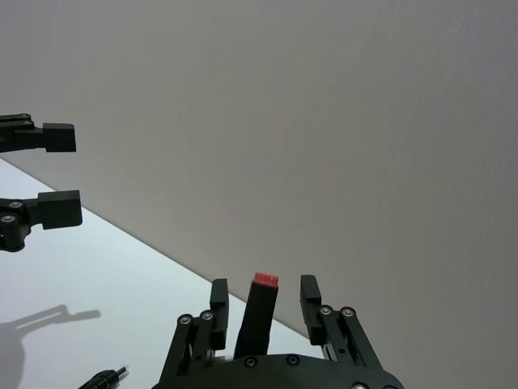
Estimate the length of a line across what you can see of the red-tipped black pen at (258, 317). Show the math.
Physical span ≈ 1.2 cm
Edges: (244, 314), (272, 320)
Apparent span = √((272 − 244)² + (320 − 314)²) = 29 px
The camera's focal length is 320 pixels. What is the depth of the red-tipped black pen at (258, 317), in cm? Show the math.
Depth = focal length × physical span / apparent span = 320 × 1.2 / 29 = 13.2 cm
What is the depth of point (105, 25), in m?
0.389
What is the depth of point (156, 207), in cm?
41.9
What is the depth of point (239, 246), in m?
0.366
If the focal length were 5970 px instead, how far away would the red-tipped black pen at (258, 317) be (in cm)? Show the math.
Depth = focal length × physical span / apparent span = 5970 × 1.2 / 29 = 247.0 cm
